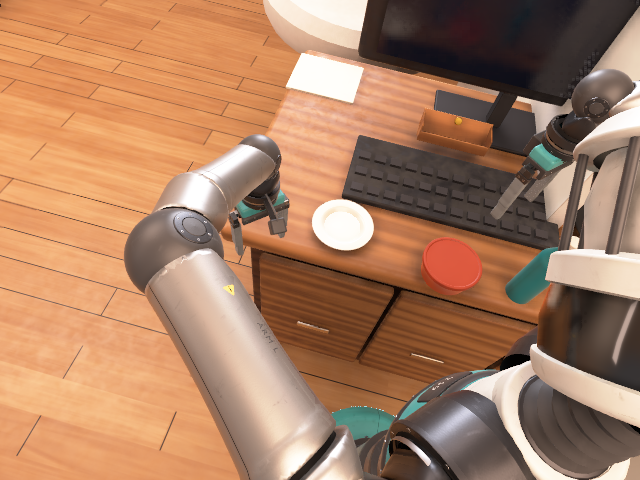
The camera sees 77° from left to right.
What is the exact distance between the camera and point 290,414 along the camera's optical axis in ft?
0.989

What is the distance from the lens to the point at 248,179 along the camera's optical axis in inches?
20.27

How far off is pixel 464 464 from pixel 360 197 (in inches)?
27.58

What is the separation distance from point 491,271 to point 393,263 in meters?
0.221

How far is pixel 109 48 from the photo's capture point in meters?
2.395

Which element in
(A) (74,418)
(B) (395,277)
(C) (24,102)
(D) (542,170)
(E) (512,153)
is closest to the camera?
(D) (542,170)

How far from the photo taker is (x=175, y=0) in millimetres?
2763

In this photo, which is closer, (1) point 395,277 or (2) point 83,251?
(1) point 395,277

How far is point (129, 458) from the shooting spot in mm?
1270

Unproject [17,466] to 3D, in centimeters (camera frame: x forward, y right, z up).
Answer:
(122.8, -92.1, -68.9)

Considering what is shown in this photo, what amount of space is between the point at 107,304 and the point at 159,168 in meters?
0.710

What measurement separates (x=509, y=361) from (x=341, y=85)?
0.960 meters

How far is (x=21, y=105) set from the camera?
6.763 feet

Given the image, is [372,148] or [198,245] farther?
[372,148]

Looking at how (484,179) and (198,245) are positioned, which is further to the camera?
(484,179)

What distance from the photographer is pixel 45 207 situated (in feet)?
5.719

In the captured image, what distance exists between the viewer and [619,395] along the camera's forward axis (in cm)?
21.0

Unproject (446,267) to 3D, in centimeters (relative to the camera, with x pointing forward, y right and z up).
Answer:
(82.6, 25.9, -5.6)

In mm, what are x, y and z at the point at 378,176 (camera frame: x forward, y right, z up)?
(976, 142, 154)

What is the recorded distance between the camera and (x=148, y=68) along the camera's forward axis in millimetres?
2333

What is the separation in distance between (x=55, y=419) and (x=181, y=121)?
1.461 m

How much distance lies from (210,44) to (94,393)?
209.8 centimetres

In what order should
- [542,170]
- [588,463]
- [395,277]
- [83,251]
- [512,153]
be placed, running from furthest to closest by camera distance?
[83,251] → [512,153] → [395,277] → [542,170] → [588,463]
